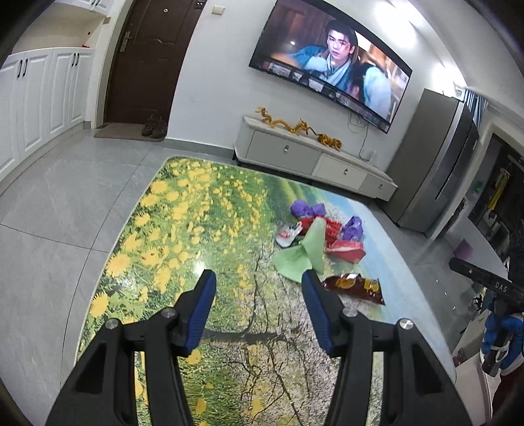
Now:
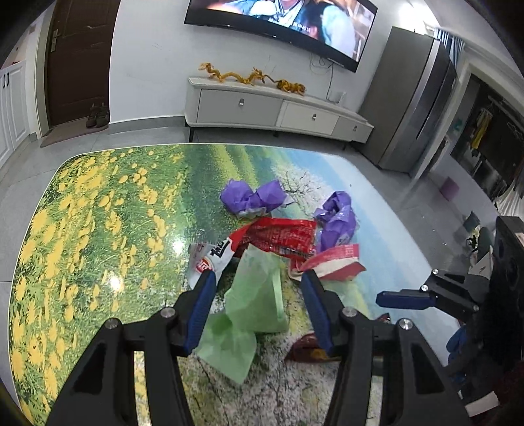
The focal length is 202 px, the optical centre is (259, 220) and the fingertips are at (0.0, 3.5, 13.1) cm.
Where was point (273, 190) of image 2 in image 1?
[320, 209]
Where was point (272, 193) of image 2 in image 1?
[319, 210]
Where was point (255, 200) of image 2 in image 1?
[310, 211]
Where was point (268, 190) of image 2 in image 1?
[317, 208]
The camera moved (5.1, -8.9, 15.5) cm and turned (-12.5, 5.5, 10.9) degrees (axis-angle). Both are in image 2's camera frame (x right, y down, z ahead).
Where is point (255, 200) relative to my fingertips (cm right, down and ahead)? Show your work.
In image 1: (310, 211)
Lens distortion: small
Corrected for the turn = (310, 211) rotated by (12.5, -5.5, -10.9) degrees = (285, 159)
Shift in y = 159 - 200 = -41 px
Pixels from centre = 159 - 220 = -61 px
Depth = (focal length * move down - pixels from centre * move ahead) / shift = (202 * (-8.9) - (-61) * 15.5) / (-41) = (-1797.8 - (-945.5)) / (-41) = -852.3 / (-41) = 20.8 cm
Right of the camera = (x - centre x) * depth / focal length = (255 - 259) * 20.8 / 202 = -0.4 cm
Down from the camera = (y - centre y) * depth / focal length = (200 - 220) * 20.8 / 202 = -2.1 cm
Offset = (right, down, depth) - fingertips = (-0.4, -2.1, 20.8) - (0.0, 3.5, 13.1) = (-0.4, -5.6, 7.7) cm
Would the fingertips close on that exact spot? no
